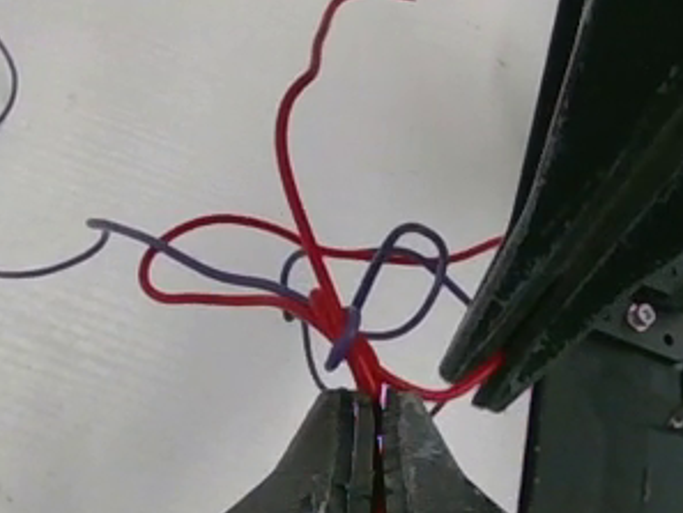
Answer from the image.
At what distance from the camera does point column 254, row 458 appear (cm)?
Looks like 39.6 cm.

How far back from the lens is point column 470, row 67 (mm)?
Depth: 515 mm.

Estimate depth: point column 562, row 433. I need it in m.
0.459 m or so.

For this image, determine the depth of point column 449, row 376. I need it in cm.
Somewhere near 16.5 cm.

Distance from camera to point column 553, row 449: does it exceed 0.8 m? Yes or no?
no

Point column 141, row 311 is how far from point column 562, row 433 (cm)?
Close to 20.0 cm.

